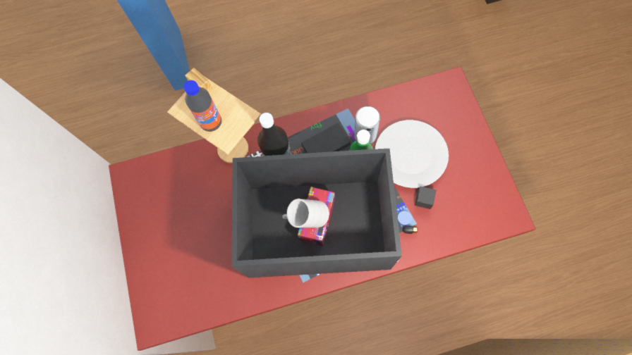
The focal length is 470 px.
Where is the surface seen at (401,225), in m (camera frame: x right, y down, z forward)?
(0.234, 0.130, 1.286)

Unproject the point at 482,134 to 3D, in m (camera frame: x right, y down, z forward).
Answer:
(0.485, -0.127, 1.371)

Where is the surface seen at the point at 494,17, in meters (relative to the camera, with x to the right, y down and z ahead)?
(0.945, -0.845, 2.484)

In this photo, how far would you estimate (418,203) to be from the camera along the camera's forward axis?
4.214 feet

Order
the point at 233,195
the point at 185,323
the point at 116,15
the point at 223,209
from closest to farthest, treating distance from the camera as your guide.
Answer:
the point at 233,195, the point at 185,323, the point at 223,209, the point at 116,15

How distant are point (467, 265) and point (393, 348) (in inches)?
19.09

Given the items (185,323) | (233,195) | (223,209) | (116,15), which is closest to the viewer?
(233,195)

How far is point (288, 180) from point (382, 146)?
29.2 cm

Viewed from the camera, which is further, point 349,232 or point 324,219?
point 349,232

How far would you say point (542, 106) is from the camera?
2.308 m

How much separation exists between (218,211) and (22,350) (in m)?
0.619

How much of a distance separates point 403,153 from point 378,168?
160 millimetres

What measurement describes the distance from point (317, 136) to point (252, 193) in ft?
0.808

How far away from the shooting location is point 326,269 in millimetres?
1180

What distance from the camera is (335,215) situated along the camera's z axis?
1.302 meters

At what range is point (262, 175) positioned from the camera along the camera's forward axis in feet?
4.046

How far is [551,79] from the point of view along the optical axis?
7.725 feet

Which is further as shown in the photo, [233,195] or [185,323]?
[185,323]

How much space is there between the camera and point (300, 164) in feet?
3.836

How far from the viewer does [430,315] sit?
2009 millimetres

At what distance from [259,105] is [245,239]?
51.35 inches

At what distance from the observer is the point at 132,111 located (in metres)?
2.383
